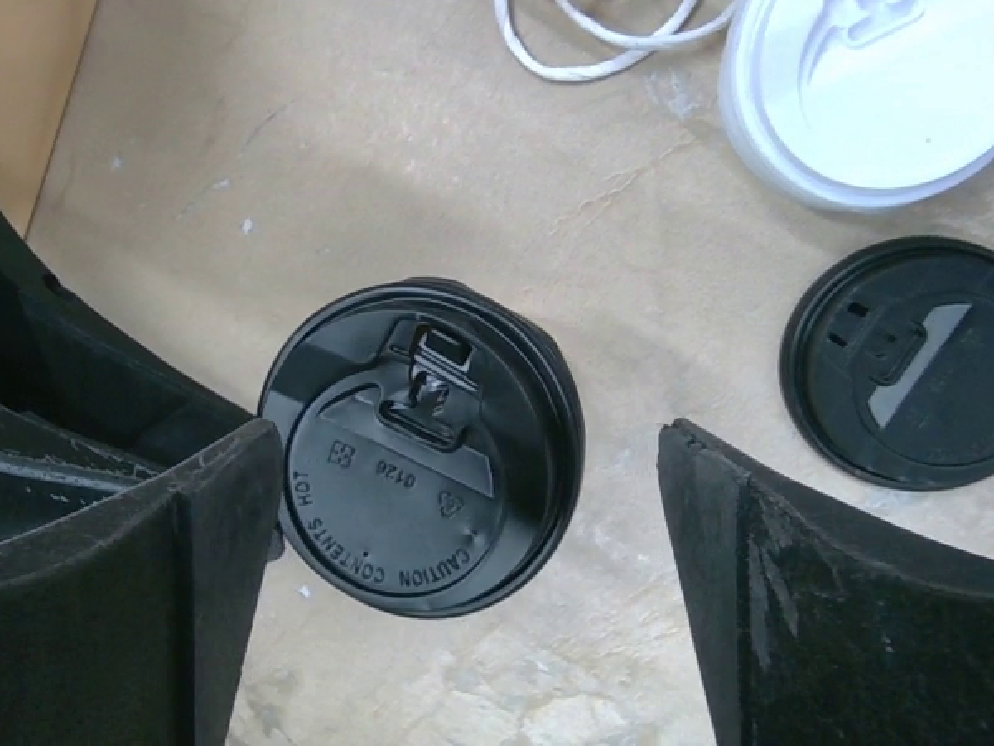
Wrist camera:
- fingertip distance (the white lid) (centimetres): 17.2
